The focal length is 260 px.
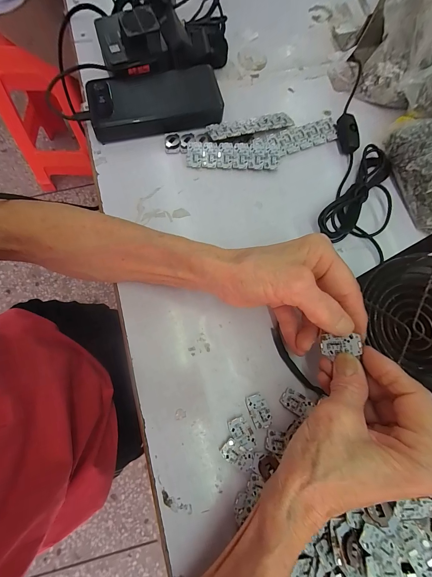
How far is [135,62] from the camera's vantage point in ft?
1.044

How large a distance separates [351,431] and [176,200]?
0.875 feet

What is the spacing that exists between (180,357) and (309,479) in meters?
0.137

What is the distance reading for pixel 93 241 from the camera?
220 mm

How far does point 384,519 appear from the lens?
0.193 m

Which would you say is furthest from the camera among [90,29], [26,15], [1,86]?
[1,86]

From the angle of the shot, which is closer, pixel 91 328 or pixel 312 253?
pixel 312 253

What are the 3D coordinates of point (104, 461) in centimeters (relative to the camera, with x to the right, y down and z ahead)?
(-15.7, 24.3, 31.4)

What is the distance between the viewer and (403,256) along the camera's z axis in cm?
21.8

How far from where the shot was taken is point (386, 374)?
0.177 m

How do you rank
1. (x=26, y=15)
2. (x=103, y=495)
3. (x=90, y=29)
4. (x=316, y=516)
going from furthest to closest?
(x=26, y=15)
(x=90, y=29)
(x=103, y=495)
(x=316, y=516)

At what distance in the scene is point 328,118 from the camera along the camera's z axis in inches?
14.25

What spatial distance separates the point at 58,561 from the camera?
71.1 cm

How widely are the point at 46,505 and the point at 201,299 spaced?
244mm

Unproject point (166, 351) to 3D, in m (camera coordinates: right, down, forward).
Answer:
(-0.050, 0.064, 0.240)

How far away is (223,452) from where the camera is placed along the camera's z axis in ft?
0.693

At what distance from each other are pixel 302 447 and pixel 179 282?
0.153m

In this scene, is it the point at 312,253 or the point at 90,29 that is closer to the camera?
the point at 312,253

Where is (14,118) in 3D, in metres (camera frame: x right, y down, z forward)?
(-0.743, -0.608, 0.922)

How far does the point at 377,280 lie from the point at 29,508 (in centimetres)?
36.6

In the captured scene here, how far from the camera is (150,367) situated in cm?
23.2

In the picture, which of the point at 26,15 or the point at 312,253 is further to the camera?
the point at 26,15

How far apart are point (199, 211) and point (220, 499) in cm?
28.6
